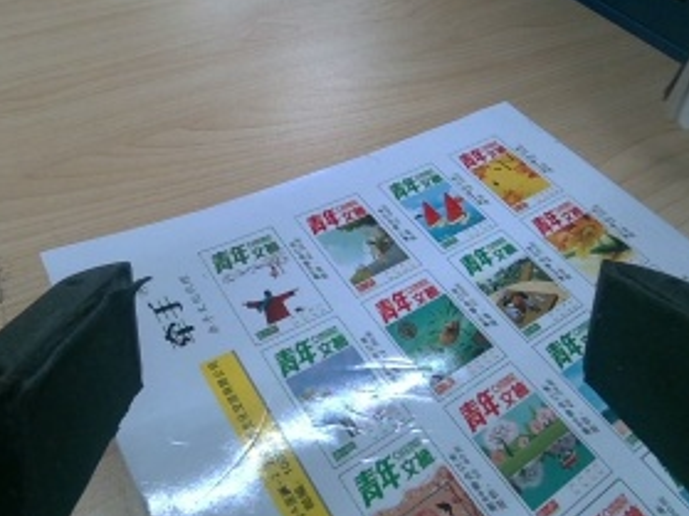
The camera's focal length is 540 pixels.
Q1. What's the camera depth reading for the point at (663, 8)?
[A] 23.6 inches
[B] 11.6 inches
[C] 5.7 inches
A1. [B]

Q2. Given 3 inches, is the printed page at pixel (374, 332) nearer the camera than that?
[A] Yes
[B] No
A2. [B]

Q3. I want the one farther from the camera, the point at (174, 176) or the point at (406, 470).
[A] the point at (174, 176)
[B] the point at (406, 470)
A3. [A]

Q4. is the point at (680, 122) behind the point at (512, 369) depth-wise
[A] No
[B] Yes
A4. [B]

